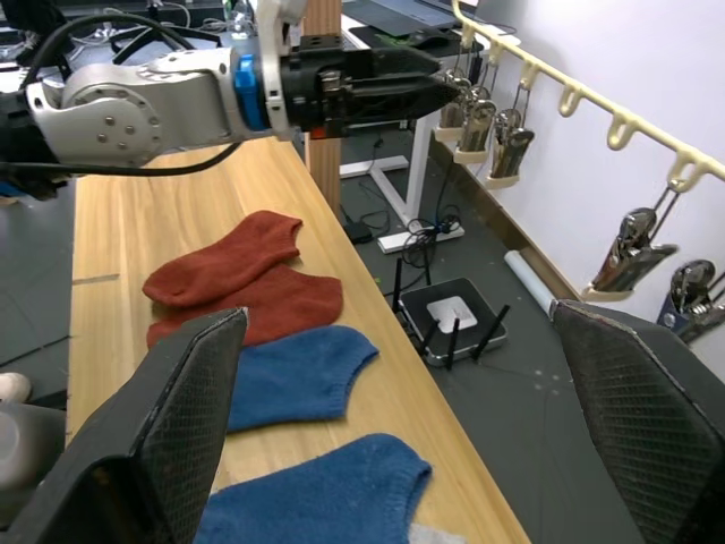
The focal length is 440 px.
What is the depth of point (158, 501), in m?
0.061
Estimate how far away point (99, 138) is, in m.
0.275
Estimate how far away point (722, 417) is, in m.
0.061
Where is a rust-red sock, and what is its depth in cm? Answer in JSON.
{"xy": [212, 272], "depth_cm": 46.0}
